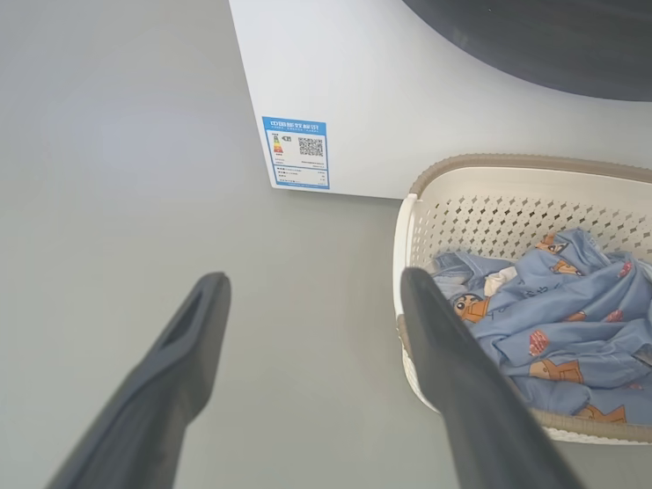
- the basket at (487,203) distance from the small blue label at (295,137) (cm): 20.6
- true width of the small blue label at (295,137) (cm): 6.4
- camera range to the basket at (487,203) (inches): 17.2
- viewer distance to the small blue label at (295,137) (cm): 45.9
